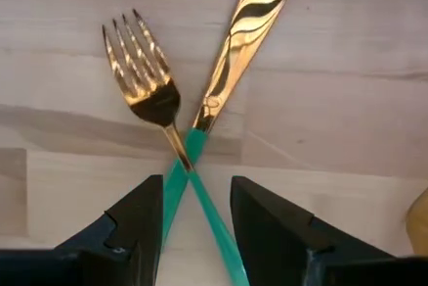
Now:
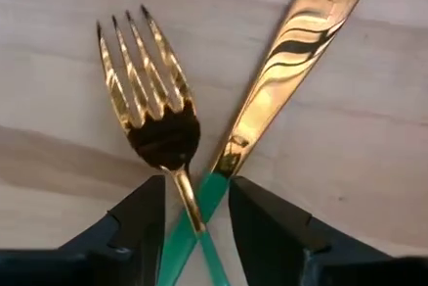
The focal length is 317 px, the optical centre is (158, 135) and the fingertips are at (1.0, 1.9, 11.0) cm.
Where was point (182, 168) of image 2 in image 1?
[171, 124]
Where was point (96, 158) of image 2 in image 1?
[109, 126]
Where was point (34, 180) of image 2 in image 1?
[67, 146]
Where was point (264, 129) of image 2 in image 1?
[230, 92]
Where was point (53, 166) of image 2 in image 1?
[79, 135]
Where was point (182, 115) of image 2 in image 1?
[167, 88]
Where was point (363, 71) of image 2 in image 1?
[307, 36]
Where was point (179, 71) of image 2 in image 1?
[162, 56]
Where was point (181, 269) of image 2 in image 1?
[179, 199]
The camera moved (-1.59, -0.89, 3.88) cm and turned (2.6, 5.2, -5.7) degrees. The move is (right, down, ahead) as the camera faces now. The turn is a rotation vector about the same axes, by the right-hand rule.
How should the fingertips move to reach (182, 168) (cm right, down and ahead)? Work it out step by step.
Match in image 1: (171, 124)
Lens distortion: small
Without the rotation = (171, 124) rotated by (-2.6, -5.2, 5.7) degrees = (143, 138)
Disparity in x = 143 − 182 = -39 px
Pixels from centre = 143 − 158 = -15 px
Depth = (focal length × move right − pixels from centre × move ahead) ÷ disparity = (317 × (-1.59) − (-15) × 3.88) ÷ (-39) = (-504.03 − (-58.2)) ÷ (-39) = -445.83 ÷ (-39) = 11.4 cm
Right of the camera = (x − centre x) × depth ÷ focal length = (182 − 158) × 11.4 ÷ 317 = 0.9 cm
Down from the camera = (y − centre y) × depth ÷ focal length = (168 − 135) × 11.4 ÷ 317 = 1.2 cm
Offset = (right, down, depth) − fingertips = (0.9, 1.2, 11.4) − (1.0, 1.9, 11.0) = (-0.1, -0.7, 0.4) cm
Between the fingers? maybe
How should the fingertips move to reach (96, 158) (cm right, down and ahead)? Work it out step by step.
Match in image 1: (109, 126)
Lens distortion: small
Without the rotation = (109, 126) rotated by (-2.6, -5.2, 5.7) degrees = (80, 134)
Disparity in y = 134 − 158 = -24 px
Pixels from centre = 134 − 135 = -1 px
Depth = (focal length × move down − pixels from centre × move ahead) ÷ disparity = (317 × (-0.89) − (-1) × 3.88) ÷ (-24) = (-282.13 − (-3.88)) ÷ (-24) = -278.25 ÷ (-24) = 11.6 cm
Right of the camera = (x − centre x) × depth ÷ focal length = (96 − 158) × 11.6 ÷ 317 = -2.3 cm
Down from the camera = (y − centre y) × depth ÷ focal length = (158 − 135) × 11.6 ÷ 317 = 0.8 cm
Offset = (right, down, depth) − fingertips = (-2.3, 0.8, 11.6) − (1.0, 1.9, 11.0) = (-3.3, -1.1, 0.6) cm
Between the fingers? maybe
